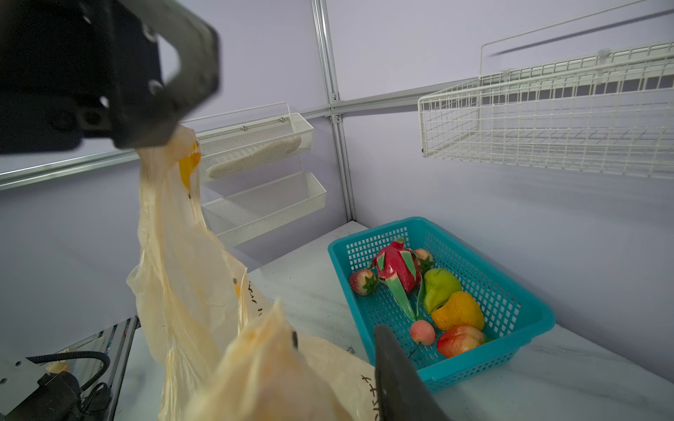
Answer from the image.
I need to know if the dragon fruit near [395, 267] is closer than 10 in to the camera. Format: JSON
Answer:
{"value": false}
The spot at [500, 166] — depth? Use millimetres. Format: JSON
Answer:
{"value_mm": 436}
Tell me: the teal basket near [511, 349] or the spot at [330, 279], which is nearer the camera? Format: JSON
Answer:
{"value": "teal basket near [511, 349]"}
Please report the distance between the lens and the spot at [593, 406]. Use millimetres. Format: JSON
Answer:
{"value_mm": 312}
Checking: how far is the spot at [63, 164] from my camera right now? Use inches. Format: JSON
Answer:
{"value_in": 20.0}
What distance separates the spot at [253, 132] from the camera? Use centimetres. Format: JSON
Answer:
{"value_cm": 67.8}
